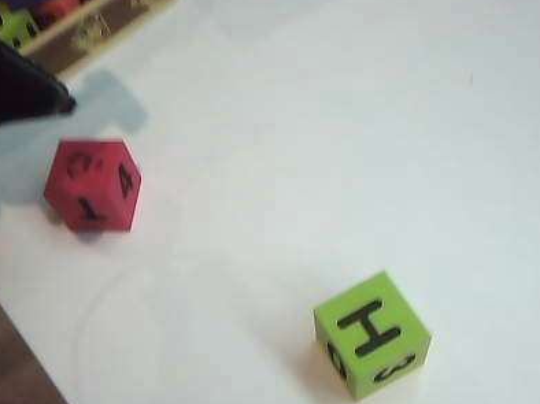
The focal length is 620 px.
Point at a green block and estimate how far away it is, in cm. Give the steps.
Location: (370, 332)
Opposite edges: (345, 292), (399, 377)
Apparent size = sqrt((399 - 345)^2 + (377 - 292)^2) = 101 px
True size ≈ 6.3 cm
Depth = focal length * true size / apparent size = 620 * 6.3 / 101 = 38.7 cm
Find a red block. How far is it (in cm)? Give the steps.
Location: (93, 184)
Opposite edges: (47, 184), (139, 184)
Apparent size = 139 - 47 = 92 px
True size ≈ 7.0 cm
Depth = focal length * true size / apparent size = 620 * 7.0 / 92 = 47.2 cm
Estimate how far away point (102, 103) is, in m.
0.559
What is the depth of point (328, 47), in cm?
55.9
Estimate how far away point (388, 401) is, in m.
0.394
